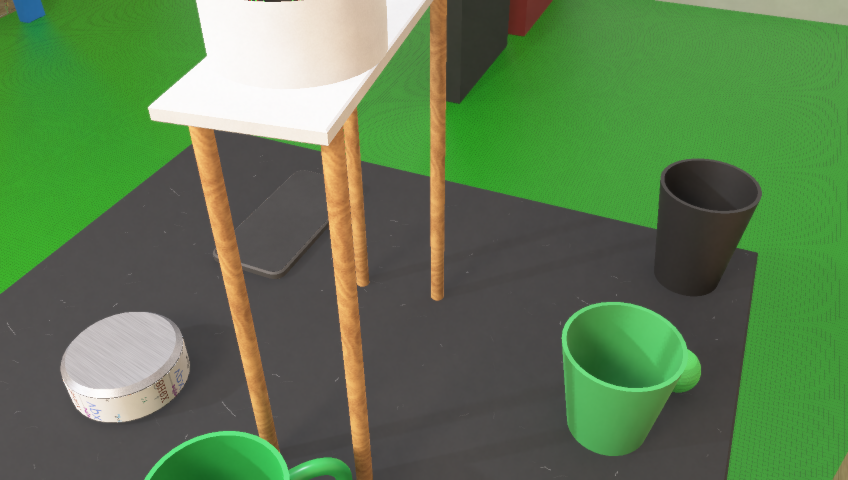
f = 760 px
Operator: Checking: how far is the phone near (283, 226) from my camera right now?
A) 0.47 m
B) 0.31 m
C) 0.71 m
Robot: C
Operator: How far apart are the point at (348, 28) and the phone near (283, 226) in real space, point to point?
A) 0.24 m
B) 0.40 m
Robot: B
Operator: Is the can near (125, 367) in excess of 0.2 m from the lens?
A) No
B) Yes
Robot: B
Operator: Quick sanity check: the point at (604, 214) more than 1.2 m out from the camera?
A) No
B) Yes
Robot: B
